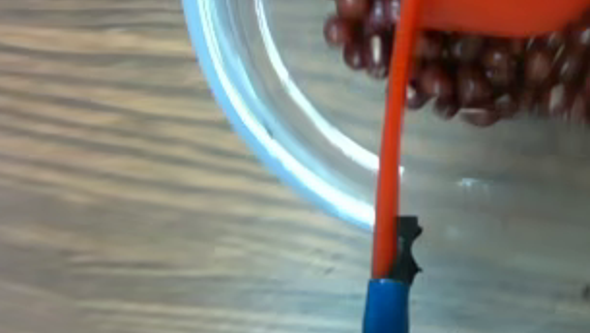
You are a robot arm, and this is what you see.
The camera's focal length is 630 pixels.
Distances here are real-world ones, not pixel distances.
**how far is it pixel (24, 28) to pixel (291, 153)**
My estimate is 8.8 centimetres.

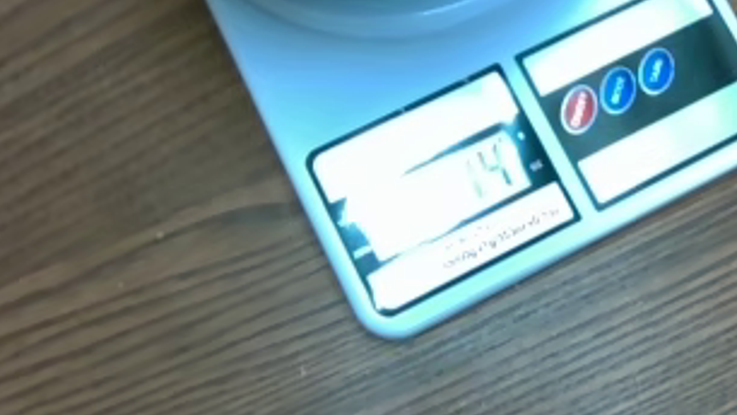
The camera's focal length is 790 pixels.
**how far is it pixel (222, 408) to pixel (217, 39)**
My estimate is 12.6 centimetres.

